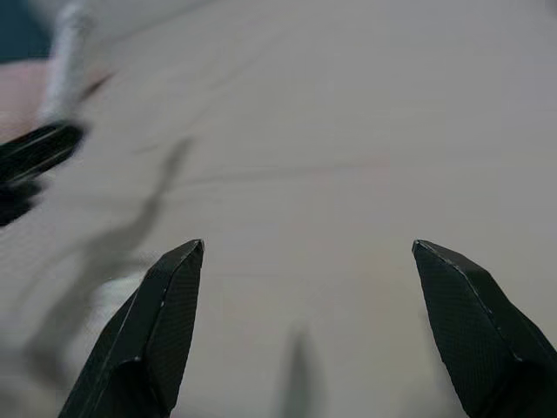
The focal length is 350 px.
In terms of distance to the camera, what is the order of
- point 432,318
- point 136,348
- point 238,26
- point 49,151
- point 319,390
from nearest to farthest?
point 136,348 → point 432,318 → point 319,390 → point 49,151 → point 238,26

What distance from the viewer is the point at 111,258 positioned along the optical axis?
0.373 meters

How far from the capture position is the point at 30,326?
35.1 centimetres

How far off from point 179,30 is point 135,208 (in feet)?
2.383

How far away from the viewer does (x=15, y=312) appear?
38.4 centimetres

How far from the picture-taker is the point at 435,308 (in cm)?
9.3

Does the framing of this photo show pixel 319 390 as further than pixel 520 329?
Yes

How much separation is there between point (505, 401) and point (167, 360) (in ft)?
0.224

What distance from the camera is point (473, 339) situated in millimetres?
75

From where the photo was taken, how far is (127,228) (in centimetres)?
40.7

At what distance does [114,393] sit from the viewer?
0.063m

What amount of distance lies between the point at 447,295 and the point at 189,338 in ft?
0.212

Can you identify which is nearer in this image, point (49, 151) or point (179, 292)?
point (179, 292)

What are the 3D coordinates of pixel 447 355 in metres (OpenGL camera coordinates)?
(0.041, -0.037, -0.085)

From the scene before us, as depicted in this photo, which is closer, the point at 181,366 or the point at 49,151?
the point at 181,366

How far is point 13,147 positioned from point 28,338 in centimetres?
22.3

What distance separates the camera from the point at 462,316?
0.079 m

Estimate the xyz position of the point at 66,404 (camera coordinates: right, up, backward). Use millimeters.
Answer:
(-38, -35, -62)

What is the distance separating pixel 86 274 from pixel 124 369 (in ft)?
1.171

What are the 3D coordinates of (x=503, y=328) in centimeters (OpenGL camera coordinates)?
(4.4, -2.4, -6.8)

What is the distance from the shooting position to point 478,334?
0.073 m

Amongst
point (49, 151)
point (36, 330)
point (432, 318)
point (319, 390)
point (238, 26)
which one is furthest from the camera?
point (238, 26)

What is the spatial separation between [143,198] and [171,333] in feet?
1.310
